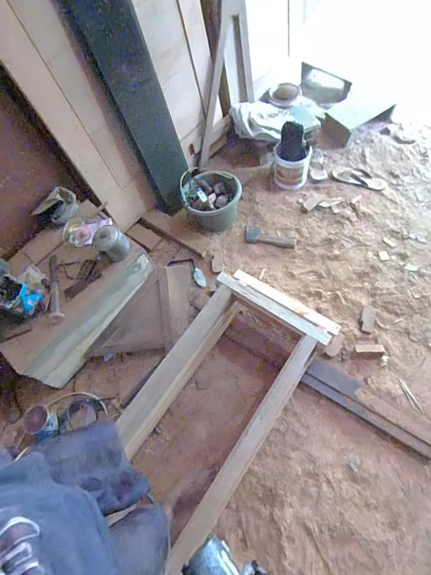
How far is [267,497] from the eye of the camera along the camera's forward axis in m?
1.219

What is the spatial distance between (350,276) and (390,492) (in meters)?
0.856

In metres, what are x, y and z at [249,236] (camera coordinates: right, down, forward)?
(0.176, -0.268, 1.734)

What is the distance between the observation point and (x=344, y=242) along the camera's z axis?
168.6 centimetres

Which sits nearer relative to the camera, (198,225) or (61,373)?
(61,373)

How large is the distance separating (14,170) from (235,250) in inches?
40.21

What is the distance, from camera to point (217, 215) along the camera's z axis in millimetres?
1712

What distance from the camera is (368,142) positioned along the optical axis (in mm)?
2042

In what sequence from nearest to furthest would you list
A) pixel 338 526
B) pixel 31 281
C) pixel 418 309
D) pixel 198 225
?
1. pixel 338 526
2. pixel 31 281
3. pixel 418 309
4. pixel 198 225

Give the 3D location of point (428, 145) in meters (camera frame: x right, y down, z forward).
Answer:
(1.370, -0.915, 2.076)

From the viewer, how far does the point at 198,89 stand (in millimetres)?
1806

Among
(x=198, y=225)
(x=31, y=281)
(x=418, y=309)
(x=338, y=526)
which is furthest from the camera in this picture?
(x=198, y=225)

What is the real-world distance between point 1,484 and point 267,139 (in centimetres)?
193.2

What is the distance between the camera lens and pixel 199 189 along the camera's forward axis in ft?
5.571

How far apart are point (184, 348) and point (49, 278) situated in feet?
2.020

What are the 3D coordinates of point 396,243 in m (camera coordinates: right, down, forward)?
(0.917, -0.223, 1.665)

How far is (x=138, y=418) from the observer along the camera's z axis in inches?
48.53

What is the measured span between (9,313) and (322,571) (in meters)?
1.355

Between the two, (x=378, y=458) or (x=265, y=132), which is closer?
(x=378, y=458)

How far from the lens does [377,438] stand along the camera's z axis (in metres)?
1.264

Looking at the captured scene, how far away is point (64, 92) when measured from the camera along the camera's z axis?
3.832ft

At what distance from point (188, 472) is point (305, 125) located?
6.451ft

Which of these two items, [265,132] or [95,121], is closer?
[95,121]
